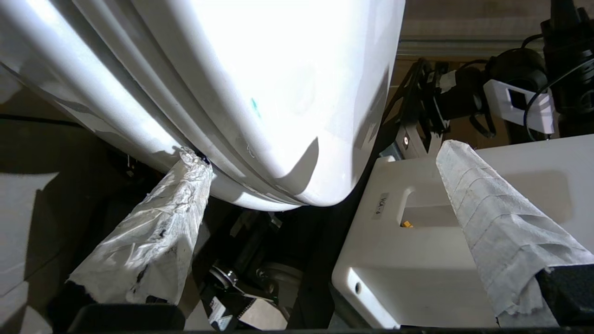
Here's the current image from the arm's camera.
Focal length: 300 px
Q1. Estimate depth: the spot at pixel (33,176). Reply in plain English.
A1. Maybe 16.1 in.

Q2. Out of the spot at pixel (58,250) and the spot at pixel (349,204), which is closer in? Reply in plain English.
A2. Looks like the spot at pixel (349,204).

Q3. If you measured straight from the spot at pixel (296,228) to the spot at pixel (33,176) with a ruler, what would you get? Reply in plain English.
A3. Straight line: 14.6 in.

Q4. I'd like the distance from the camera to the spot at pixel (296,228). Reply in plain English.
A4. It's 16.7 in away.

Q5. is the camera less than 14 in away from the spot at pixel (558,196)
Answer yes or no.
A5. Yes.

